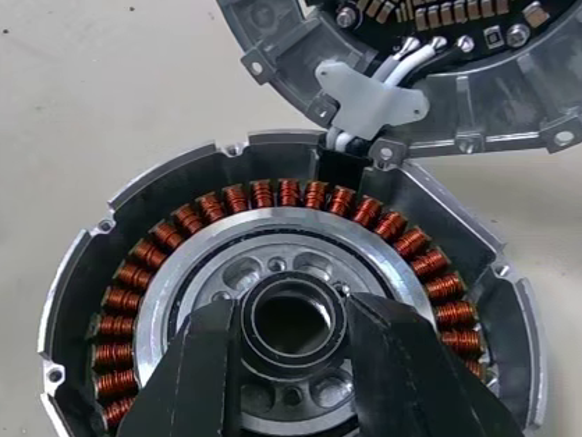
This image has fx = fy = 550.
Input: Point to the round copper-wound motor housing.
Output: (75, 338)
